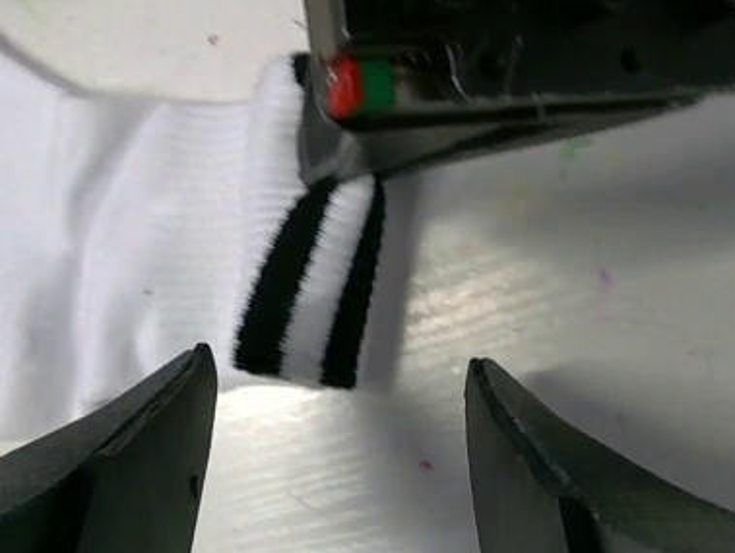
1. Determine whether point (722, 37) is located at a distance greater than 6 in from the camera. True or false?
False.
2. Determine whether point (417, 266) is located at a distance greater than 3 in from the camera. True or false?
True.
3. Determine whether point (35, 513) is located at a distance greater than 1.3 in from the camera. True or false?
True.
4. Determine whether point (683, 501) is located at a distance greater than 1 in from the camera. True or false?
True.
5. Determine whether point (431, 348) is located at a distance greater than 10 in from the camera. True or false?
False.
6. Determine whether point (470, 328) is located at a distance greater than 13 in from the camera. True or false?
False.
